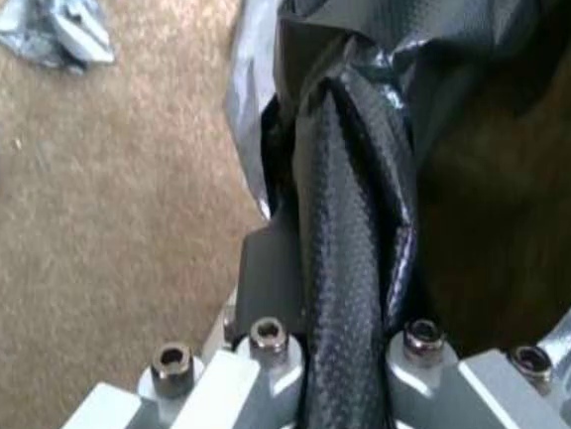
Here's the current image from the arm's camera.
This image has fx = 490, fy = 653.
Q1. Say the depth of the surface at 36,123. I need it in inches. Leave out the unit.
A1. 11.9

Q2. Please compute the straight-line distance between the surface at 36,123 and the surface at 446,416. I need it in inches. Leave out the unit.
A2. 11.4

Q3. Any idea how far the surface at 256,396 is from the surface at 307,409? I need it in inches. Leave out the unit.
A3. 0.7

